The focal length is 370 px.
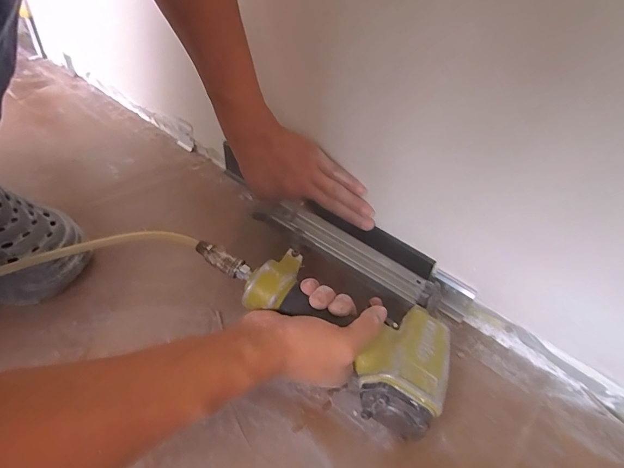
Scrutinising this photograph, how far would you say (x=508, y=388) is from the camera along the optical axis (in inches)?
14.72

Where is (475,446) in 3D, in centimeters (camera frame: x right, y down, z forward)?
(14.6, 19.0, 32.9)

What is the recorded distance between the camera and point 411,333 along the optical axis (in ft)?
1.120

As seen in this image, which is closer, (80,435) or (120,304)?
(80,435)

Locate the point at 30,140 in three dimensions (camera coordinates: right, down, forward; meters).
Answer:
(-0.533, -0.178, 0.695)

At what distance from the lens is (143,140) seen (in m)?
0.717

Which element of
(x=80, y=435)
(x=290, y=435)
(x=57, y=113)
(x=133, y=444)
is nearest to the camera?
(x=80, y=435)

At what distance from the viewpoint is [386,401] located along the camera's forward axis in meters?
0.297

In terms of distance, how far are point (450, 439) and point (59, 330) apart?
40.3 cm

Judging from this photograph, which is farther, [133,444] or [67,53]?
[67,53]

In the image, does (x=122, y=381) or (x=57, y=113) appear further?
(x=57, y=113)

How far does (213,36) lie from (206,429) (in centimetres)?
38.2

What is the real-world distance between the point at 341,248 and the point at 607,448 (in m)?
0.309

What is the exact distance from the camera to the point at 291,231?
418mm

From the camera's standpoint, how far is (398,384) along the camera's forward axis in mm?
302

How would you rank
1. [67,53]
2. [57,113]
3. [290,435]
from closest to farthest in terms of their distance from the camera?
[290,435] < [57,113] < [67,53]

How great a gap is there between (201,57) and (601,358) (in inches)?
19.66

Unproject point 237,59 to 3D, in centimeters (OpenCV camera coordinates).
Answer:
(-8.1, -19.0, 39.8)

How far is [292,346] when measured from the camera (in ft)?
0.980

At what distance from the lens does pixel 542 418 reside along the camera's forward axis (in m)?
0.353

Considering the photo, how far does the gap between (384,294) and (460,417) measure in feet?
0.446

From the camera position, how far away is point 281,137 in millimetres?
439

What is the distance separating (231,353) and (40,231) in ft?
0.987
